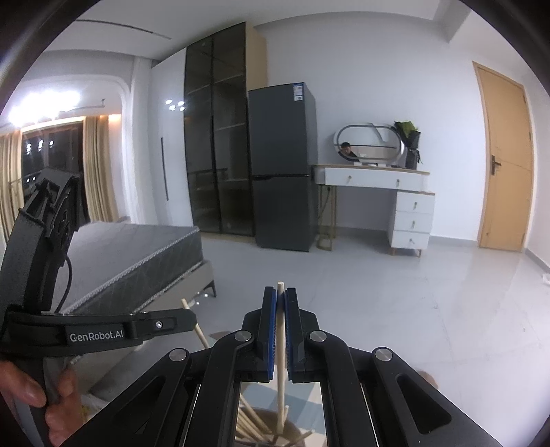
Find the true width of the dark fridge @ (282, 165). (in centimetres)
About 50.4 cm
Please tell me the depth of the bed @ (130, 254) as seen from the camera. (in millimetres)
About 804 mm
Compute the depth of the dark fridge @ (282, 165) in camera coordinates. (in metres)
About 1.579 m
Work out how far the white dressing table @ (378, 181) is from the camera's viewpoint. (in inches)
About 55.9 in
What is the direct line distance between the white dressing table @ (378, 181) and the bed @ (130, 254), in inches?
About 64.1 in
